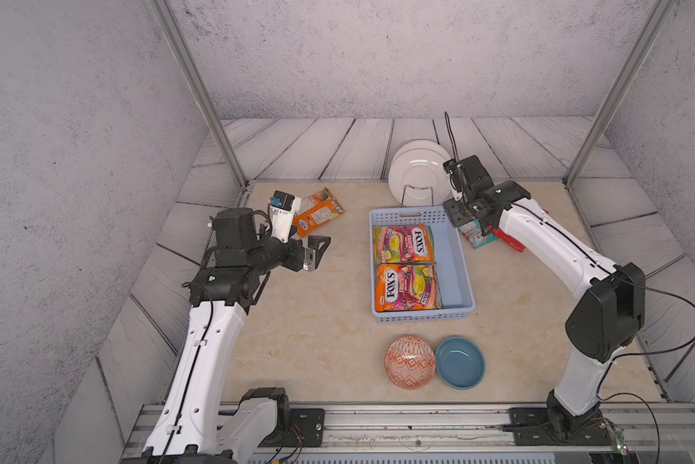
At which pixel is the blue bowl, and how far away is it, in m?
(460, 362), 0.827 m
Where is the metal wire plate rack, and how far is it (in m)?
(407, 186), 1.043 m
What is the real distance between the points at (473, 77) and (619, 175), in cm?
51.4
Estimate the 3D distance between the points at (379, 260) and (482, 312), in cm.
30.9
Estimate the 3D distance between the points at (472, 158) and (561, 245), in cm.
23.4
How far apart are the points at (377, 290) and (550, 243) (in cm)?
49.6
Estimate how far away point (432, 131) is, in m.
1.11
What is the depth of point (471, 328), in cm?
89.2
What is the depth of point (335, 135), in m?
1.12
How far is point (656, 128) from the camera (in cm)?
87.4
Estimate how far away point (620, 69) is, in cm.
95.3
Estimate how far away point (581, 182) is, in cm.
121.9
